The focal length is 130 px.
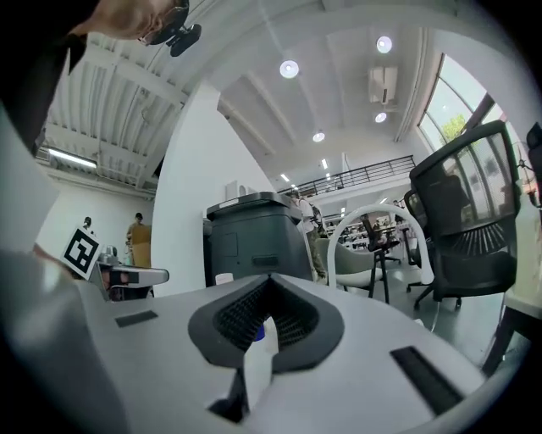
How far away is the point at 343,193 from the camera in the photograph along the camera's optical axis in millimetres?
4991

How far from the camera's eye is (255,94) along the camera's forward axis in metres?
3.531

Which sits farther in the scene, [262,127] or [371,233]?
[262,127]

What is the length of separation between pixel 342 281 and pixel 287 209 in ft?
2.221

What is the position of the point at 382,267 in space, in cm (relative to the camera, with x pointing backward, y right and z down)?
(-68.6, 77.1, 37.6)

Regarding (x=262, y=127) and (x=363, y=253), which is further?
(x=262, y=127)

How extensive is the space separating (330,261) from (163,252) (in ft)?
2.182

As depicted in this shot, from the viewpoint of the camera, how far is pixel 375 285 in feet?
2.224

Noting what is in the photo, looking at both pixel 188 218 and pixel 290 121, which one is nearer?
pixel 188 218

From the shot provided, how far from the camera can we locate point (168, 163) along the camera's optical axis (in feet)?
1.945

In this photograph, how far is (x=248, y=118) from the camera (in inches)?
172.65

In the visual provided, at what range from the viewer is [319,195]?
542.1cm

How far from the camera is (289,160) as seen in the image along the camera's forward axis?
5.927 meters

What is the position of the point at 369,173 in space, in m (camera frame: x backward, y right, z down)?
(-4.461, 4.108, -1.667)

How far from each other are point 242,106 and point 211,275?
5.475m

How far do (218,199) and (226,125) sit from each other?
73.47 inches

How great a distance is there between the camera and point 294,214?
65.2 centimetres
